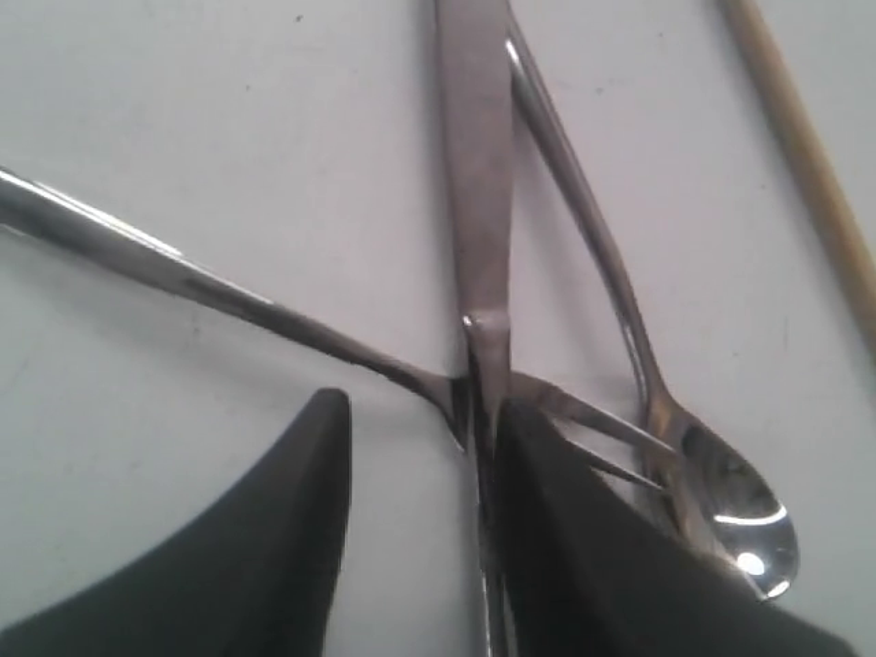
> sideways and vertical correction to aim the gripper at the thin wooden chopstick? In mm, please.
Correction is 105 millimetres to the right and 31 millimetres up.
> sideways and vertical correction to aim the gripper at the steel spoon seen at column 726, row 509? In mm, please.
Correction is 67 millimetres to the right and 27 millimetres down.
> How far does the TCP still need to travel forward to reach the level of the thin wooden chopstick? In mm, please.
About 73 millimetres.
